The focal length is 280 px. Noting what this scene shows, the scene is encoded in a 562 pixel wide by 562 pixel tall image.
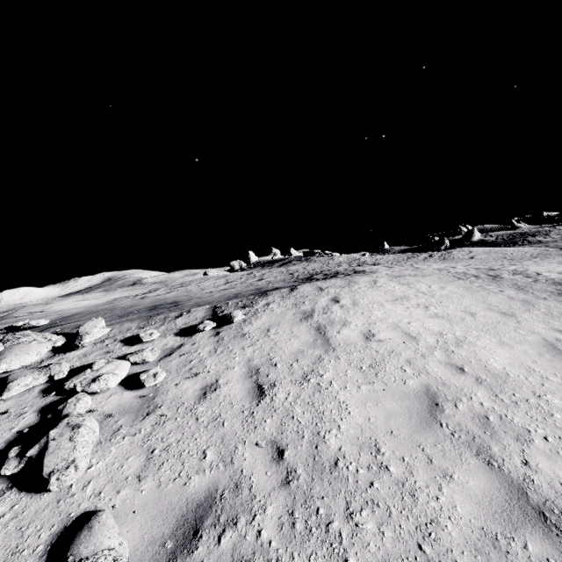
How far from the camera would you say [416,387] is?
534cm

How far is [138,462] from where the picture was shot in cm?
422

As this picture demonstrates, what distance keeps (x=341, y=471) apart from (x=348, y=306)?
5768 millimetres

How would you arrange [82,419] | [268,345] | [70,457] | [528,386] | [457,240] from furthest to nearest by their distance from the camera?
[457,240] > [268,345] > [528,386] > [82,419] > [70,457]

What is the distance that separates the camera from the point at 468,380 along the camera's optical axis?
545 cm

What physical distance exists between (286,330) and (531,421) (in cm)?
514

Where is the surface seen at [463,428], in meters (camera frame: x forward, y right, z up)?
(4.39, 2.84, -2.31)

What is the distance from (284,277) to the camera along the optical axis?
2298cm

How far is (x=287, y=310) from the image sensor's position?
9.09 m

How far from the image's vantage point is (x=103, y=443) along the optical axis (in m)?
4.61

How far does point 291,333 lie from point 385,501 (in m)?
4.49

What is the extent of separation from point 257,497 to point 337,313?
5.69 meters

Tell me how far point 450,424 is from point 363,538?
234 cm

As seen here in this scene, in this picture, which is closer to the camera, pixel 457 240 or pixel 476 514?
pixel 476 514

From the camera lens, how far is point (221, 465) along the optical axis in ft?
13.3

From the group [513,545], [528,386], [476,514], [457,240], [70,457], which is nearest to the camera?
[513,545]

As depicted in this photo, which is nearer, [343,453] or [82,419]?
[343,453]

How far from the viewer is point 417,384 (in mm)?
5434

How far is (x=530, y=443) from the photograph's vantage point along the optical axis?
4074 millimetres

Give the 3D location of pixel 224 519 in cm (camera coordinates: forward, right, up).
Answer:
(340, -69, -289)

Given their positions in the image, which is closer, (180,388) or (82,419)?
(82,419)

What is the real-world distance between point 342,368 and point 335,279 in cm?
709

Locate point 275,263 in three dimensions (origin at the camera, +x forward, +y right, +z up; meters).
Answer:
(44.81, -0.91, 2.73)
